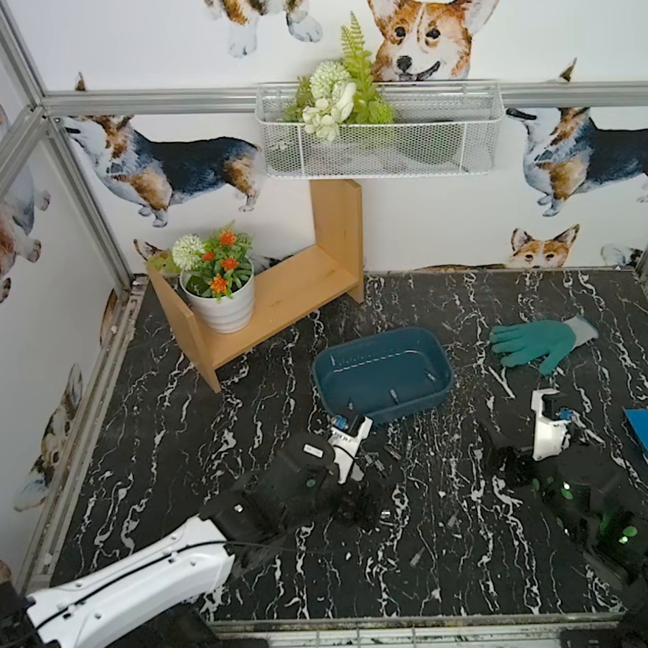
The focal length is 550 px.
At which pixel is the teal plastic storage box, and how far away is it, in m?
(361, 380), 1.076 m
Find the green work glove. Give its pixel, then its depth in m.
(553, 341), 1.104 m
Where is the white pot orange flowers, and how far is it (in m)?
(217, 279), 0.945 m
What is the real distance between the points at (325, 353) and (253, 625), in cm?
45.2
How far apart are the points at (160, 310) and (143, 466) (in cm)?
28.4
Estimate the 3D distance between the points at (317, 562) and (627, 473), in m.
0.542
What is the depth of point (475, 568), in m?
0.844
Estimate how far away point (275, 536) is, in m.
0.607
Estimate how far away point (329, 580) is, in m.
0.830
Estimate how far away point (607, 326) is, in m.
1.149
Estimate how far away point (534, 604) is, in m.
0.807
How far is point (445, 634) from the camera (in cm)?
78.7
